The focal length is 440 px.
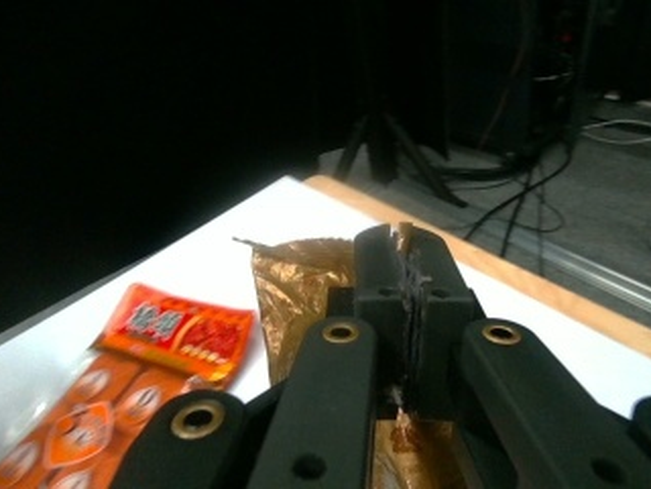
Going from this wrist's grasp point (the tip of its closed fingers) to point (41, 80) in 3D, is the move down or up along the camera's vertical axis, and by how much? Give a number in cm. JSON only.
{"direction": "up", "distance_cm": 36.1}

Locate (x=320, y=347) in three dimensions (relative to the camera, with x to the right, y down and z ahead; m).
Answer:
(-0.001, 0.016, 0.069)

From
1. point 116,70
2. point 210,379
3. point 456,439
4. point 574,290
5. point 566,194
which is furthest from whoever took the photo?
point 566,194

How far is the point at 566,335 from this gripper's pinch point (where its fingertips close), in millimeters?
354

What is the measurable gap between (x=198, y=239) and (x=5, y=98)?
2.157ft

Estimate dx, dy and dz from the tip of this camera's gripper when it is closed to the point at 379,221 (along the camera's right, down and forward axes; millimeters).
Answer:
(57, -40, 476)

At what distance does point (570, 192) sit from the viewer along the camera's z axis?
1.504 metres

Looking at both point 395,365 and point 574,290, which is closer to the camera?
point 395,365

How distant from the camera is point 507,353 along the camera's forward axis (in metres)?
0.066

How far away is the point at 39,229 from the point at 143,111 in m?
0.378

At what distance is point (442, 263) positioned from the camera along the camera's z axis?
0.089 metres

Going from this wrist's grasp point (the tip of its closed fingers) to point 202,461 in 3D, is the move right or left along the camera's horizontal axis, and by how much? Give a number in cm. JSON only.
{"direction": "left", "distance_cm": 3.0}

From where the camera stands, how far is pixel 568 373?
6.1cm

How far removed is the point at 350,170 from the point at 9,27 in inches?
42.86

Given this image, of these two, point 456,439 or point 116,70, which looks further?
point 116,70

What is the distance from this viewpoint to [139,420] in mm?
398

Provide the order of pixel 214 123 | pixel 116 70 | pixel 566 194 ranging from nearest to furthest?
1. pixel 116 70
2. pixel 214 123
3. pixel 566 194

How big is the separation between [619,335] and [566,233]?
3.558ft

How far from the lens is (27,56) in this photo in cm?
94.7

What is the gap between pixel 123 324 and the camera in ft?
1.680

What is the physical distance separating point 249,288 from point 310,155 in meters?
1.161

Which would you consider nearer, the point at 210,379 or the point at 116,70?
the point at 210,379

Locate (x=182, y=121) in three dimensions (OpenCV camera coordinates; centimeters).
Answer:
(-38.9, -33.6, 122.6)

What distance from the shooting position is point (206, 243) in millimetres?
616

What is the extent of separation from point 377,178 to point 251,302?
1321mm

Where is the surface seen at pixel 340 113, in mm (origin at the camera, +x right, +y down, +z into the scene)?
(60, -492, 1654)

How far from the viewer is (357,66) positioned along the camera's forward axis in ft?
4.935
